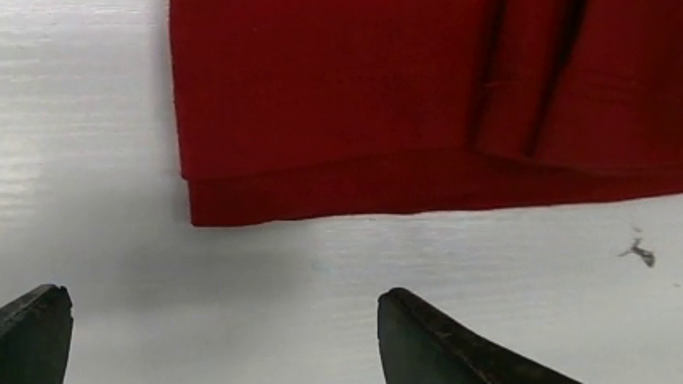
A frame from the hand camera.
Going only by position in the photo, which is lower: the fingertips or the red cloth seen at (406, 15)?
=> the fingertips
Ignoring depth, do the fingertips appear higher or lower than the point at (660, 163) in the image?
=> lower
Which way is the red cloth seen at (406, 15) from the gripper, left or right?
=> right
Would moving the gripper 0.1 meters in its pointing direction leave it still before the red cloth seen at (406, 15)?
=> no
